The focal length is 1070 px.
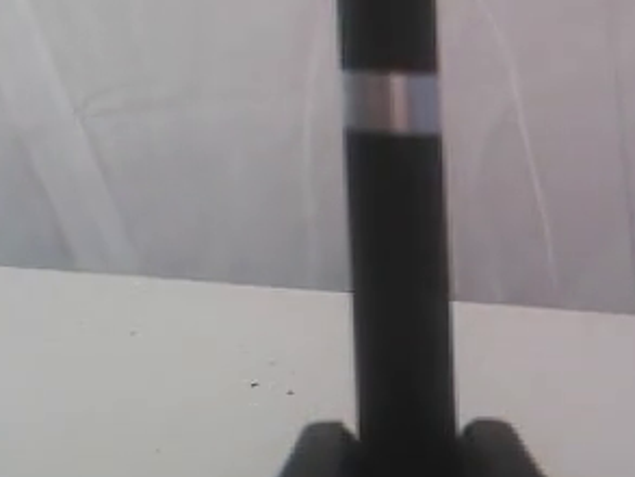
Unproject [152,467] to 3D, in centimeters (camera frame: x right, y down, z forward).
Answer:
(-6.8, 9.5, 45.4)

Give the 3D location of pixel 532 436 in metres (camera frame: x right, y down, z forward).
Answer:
(0.083, 0.077, 0.412)

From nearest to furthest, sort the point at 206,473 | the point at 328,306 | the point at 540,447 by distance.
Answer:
1. the point at 540,447
2. the point at 206,473
3. the point at 328,306

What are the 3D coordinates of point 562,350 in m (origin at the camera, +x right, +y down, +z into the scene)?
(0.106, 0.048, 0.457)

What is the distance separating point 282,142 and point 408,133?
1.788 ft

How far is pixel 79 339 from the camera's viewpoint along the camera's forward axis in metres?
0.563

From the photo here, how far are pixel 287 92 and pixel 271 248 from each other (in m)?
0.117

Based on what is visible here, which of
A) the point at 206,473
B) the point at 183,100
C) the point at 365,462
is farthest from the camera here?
the point at 183,100

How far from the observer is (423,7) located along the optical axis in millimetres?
98

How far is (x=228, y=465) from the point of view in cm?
44.4

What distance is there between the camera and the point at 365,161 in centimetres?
10.0

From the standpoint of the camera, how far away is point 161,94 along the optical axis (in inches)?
26.31

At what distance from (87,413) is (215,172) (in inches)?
8.68

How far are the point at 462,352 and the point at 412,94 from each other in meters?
0.384

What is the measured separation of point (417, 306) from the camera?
0.328ft

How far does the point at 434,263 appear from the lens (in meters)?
0.101

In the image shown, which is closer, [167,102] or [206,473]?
[206,473]

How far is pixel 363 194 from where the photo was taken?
0.100 meters

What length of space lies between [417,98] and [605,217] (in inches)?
18.93

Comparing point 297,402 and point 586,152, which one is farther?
point 586,152

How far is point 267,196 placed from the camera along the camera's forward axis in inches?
26.35

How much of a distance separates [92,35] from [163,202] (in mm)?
118
